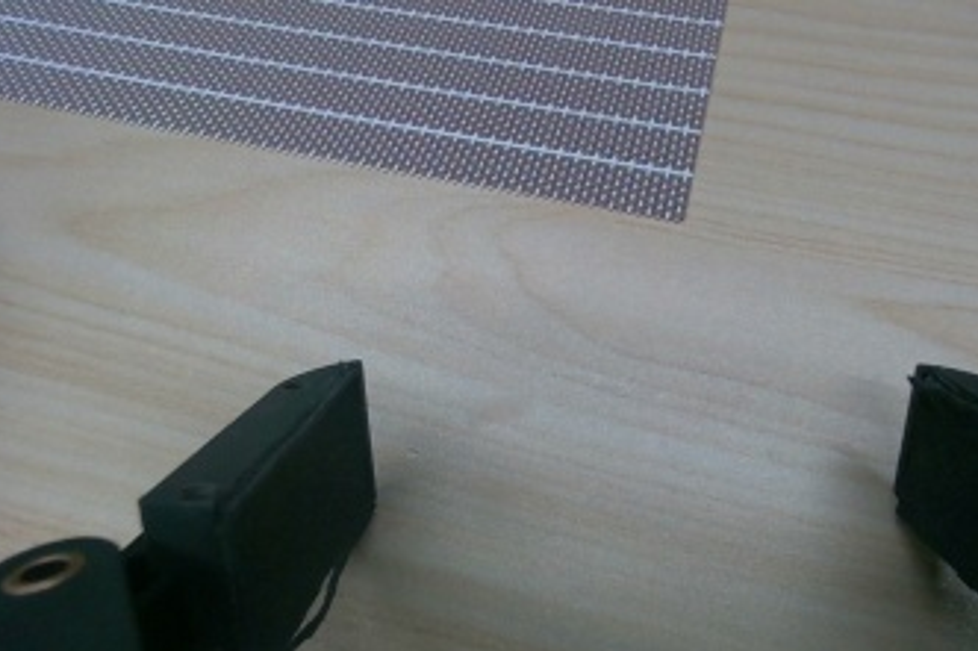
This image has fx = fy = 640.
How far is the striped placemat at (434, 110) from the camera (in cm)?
14.3
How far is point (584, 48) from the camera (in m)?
0.15
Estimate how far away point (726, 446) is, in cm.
10.4
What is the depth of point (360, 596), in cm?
9.4
